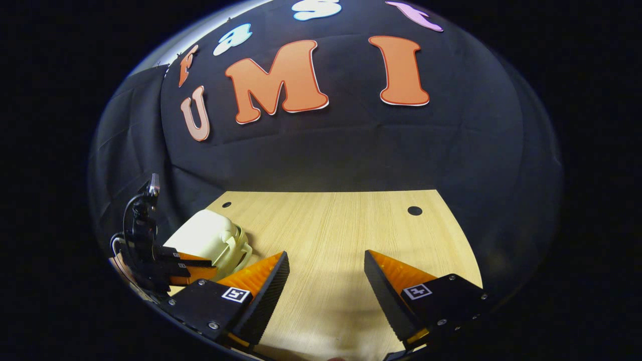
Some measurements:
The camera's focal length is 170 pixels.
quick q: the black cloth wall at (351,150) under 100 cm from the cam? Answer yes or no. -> Yes.
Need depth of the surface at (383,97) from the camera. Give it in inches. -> 15.2 in.
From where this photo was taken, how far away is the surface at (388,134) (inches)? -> 18.4 in.
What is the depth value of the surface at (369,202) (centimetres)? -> 59.7 cm.
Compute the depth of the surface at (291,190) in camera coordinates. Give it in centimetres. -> 76.1 cm.
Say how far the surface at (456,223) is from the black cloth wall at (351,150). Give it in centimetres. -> 46.3 cm.
